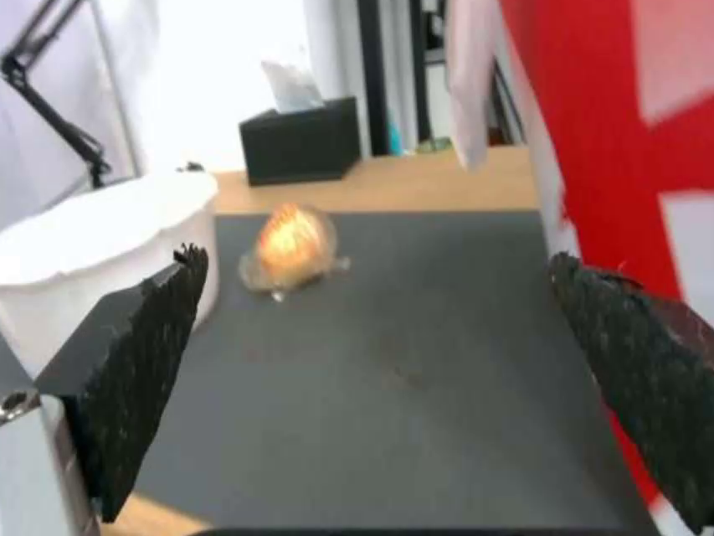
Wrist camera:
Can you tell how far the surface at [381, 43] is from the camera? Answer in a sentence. The camera is 900mm from the surface at [381, 43].
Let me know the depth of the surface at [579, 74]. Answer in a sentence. It's about 160mm away.
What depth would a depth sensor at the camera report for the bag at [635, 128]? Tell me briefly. 144mm.
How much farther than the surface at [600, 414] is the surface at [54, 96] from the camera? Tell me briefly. Just about 728mm.
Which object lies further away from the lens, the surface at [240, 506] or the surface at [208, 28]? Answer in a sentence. I'd go with the surface at [208, 28].
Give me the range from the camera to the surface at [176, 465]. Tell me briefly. Estimated at 278mm.
